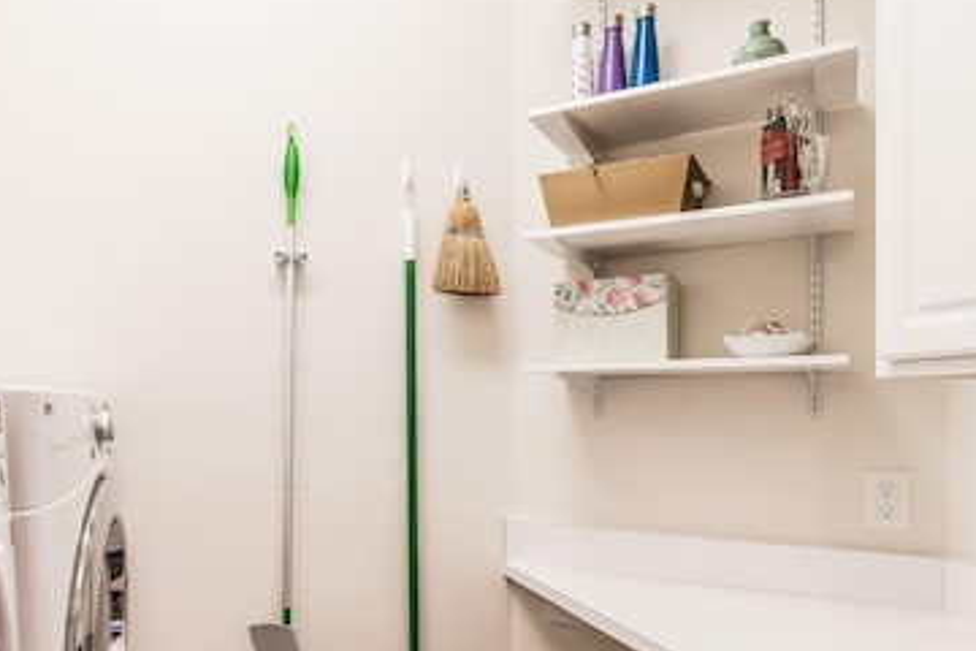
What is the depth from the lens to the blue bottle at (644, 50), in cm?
175.3
